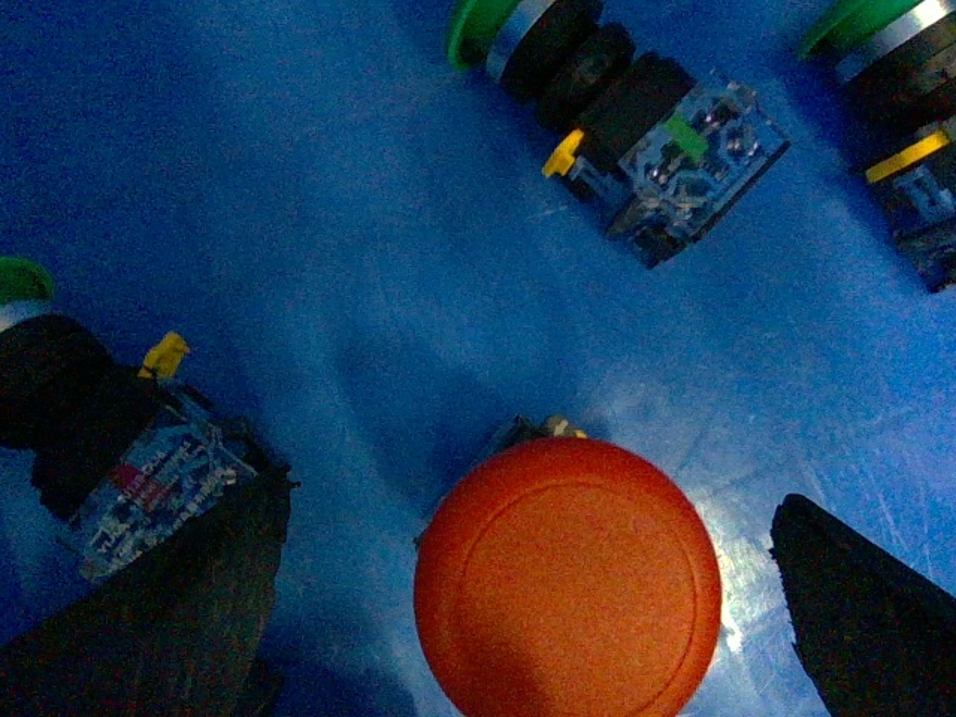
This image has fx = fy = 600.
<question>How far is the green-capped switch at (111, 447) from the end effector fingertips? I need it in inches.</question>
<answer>Approximately 3.2 in.</answer>
